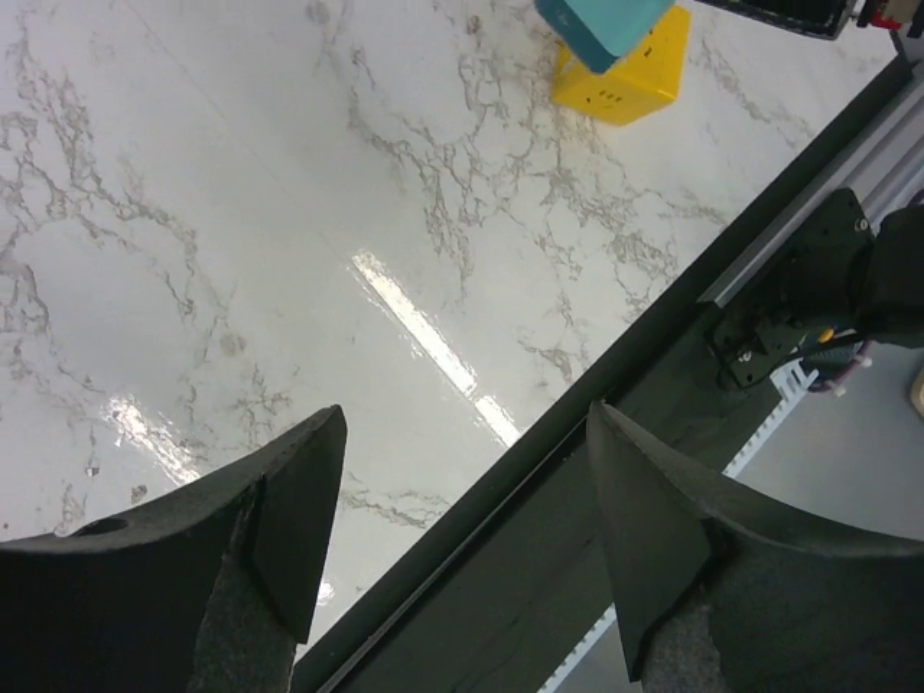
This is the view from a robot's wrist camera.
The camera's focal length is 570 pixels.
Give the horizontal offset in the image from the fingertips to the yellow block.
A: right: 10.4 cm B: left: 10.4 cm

A

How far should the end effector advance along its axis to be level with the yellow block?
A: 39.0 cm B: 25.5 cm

B

